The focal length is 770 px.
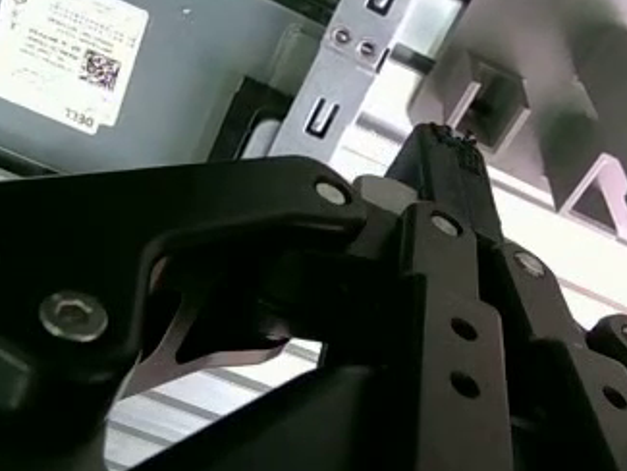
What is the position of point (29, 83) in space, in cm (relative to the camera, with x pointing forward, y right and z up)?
(22.3, -8.0, 4.3)

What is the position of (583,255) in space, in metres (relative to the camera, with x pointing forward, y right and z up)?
(0.421, 0.153, -0.012)

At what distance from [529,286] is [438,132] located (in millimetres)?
56

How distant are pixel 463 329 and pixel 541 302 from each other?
27 mm

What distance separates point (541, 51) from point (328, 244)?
27.5 centimetres

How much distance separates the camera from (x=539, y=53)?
0.35 meters

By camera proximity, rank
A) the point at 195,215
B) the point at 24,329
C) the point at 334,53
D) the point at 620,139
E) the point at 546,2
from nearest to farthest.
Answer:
the point at 24,329
the point at 195,215
the point at 334,53
the point at 620,139
the point at 546,2

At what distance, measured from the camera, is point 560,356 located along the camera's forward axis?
98 mm

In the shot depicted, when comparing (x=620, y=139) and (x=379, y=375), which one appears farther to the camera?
(x=620, y=139)

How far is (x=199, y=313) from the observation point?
11.0 cm

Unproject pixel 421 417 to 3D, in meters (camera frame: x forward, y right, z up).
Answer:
(0.075, 0.011, -0.018)

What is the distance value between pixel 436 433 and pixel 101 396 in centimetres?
3.3

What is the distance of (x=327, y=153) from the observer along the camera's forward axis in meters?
0.21

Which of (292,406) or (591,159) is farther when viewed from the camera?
(591,159)

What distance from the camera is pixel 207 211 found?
0.332ft

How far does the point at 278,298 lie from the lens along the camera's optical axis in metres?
0.11

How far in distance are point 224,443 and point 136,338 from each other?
1.4 cm

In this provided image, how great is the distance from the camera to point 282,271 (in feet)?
0.37

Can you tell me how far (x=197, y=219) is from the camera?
0.10 m

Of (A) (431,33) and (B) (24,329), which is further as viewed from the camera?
(A) (431,33)

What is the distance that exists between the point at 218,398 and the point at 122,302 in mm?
404

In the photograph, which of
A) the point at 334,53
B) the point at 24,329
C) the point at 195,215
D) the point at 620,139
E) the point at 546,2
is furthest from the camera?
the point at 546,2

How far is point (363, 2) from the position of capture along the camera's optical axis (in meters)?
0.18
